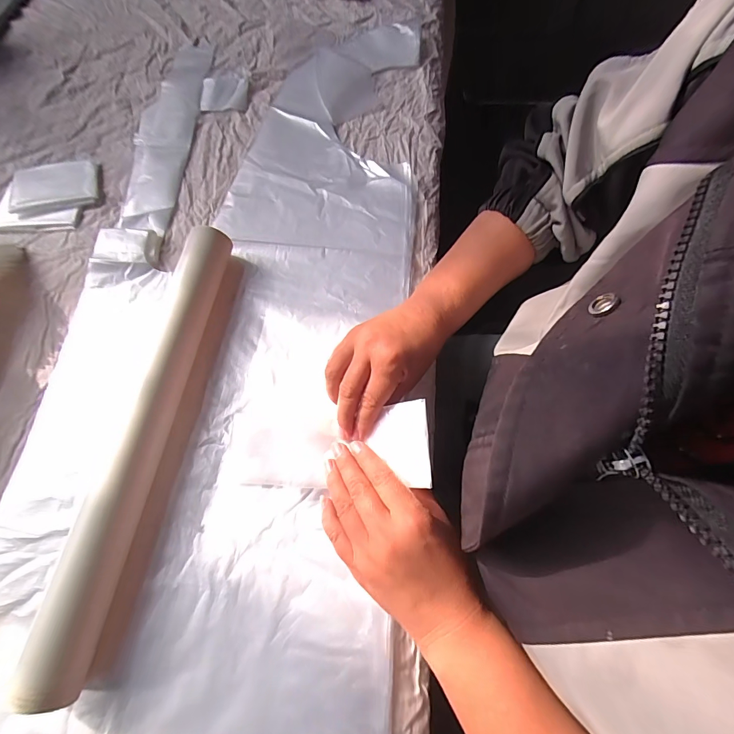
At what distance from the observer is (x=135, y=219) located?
0.399 metres

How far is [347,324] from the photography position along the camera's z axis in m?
0.361

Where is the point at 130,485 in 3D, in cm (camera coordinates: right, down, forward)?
(-17.3, 8.6, 27.5)

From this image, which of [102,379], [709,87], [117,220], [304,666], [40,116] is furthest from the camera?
[40,116]

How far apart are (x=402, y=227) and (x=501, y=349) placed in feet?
0.624

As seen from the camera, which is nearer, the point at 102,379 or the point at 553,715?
the point at 553,715

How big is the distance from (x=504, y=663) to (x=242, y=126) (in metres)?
0.574

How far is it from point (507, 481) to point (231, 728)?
0.843ft

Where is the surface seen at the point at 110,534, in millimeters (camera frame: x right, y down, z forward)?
(-178, 116, 261)

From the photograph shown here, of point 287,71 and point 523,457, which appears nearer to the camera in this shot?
point 523,457

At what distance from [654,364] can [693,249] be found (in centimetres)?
3.8

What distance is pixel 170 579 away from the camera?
0.279 m

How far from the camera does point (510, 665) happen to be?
218 millimetres

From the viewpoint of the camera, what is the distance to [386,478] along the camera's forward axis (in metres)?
0.262

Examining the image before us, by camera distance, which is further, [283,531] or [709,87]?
[283,531]

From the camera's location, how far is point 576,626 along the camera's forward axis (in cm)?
17.1

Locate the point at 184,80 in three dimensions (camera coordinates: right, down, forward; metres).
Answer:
(-0.228, -0.357, 0.471)

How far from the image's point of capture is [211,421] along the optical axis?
1.062 feet

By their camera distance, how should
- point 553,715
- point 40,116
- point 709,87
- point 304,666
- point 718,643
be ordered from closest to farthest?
point 718,643 → point 709,87 → point 553,715 → point 304,666 → point 40,116

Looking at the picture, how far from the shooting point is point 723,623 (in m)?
0.132

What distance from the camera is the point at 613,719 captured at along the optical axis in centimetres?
15.0

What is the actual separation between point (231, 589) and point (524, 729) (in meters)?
0.201

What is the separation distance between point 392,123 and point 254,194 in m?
0.197
